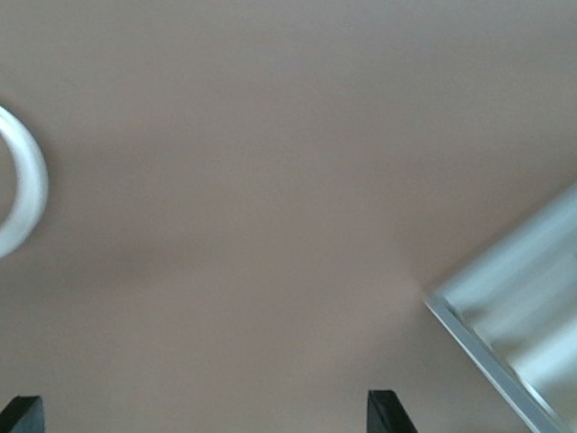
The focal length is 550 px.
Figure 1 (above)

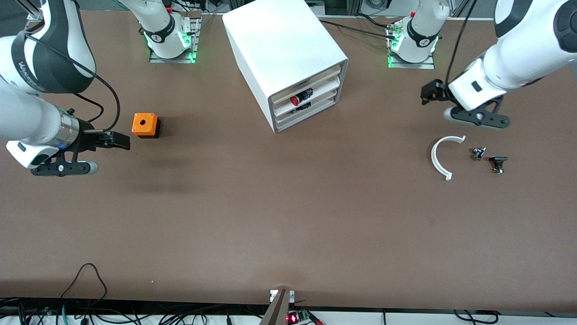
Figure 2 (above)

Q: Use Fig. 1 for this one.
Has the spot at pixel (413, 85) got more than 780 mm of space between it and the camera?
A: no
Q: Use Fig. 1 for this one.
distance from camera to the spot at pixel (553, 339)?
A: 450 mm
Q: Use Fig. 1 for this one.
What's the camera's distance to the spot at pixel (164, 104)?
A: 485 mm
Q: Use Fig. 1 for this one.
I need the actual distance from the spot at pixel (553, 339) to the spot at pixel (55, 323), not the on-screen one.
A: 453 mm
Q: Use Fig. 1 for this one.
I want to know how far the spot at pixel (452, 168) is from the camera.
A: 551 mm
